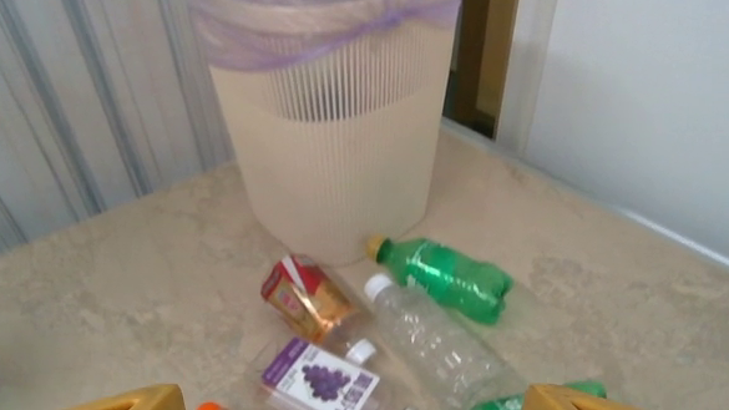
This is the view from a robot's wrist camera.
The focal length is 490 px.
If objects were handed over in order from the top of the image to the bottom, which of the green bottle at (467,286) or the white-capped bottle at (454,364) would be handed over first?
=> the green bottle
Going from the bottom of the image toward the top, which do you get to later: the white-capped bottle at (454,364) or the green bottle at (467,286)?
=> the green bottle
